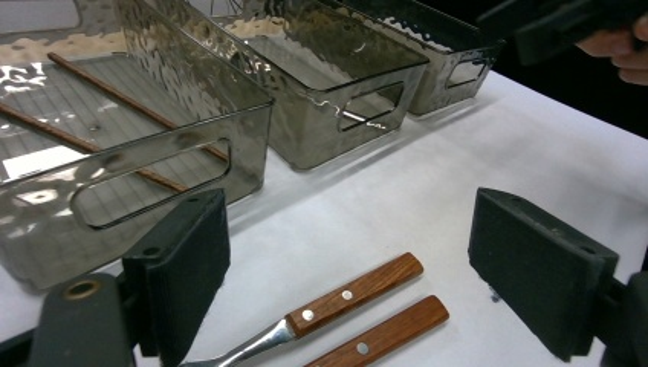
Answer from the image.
1. Let me know the depth of the fork at [336, 298]. Measure in centimetres.
18.7 centimeters
2. Let me know the depth of the spot at pixel [259, 176]. Measure in centimetres.
24.0 centimeters
3. Let me know the depth of the spot at pixel [220, 97]. Measure in centimetres.
25.0 centimeters
4. Let me know the depth of the spot at pixel [508, 295]. Measure in centimetres.
8.2 centimeters
5. Let me know the depth of the spot at pixel [635, 266]. Measure in centimetres.
26.8 centimeters
6. Let me know the depth of the spot at pixel [63, 95]. Measure in centimetres.
28.8 centimeters
7. depth of the spot at pixel [71, 94]
Measure in centimetres.
29.1 centimeters
8. How far is the spot at pixel [531, 268] from me, looking through this camera, in centimetres?
7.5 centimeters
